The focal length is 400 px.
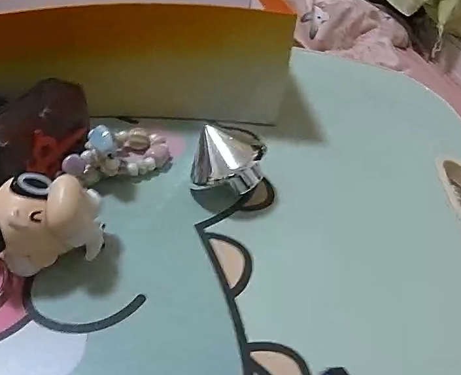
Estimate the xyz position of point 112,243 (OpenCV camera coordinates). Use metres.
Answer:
(-0.045, 0.021, 0.150)

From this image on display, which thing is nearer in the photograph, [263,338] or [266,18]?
[263,338]

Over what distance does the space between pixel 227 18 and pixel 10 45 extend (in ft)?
0.358

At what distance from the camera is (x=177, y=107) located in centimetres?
21.9

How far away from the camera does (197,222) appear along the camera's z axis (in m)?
0.163

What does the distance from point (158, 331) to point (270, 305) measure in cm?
4.0

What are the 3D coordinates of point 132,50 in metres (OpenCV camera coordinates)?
(-0.046, -0.070, 0.193)

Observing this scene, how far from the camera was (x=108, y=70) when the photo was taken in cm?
20.0

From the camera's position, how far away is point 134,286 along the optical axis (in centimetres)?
13.7

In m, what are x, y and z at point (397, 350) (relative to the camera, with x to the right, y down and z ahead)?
(0.061, 0.054, 0.129)

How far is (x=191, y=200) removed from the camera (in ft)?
0.563

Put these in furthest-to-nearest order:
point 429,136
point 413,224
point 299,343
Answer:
1. point 429,136
2. point 413,224
3. point 299,343

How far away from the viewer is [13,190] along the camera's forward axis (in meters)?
0.119

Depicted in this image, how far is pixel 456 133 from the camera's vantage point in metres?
0.261

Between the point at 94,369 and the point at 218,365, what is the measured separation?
39 mm

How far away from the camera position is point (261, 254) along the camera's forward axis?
0.153 m

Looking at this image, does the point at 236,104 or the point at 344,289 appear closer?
the point at 344,289

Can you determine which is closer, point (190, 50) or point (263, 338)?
point (263, 338)

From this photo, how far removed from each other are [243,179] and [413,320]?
0.287ft

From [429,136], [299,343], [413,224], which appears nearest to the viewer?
[299,343]

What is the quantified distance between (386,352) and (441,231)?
3.08 inches

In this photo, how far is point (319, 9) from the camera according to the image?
25.65 inches

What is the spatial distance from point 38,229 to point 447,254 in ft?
0.557
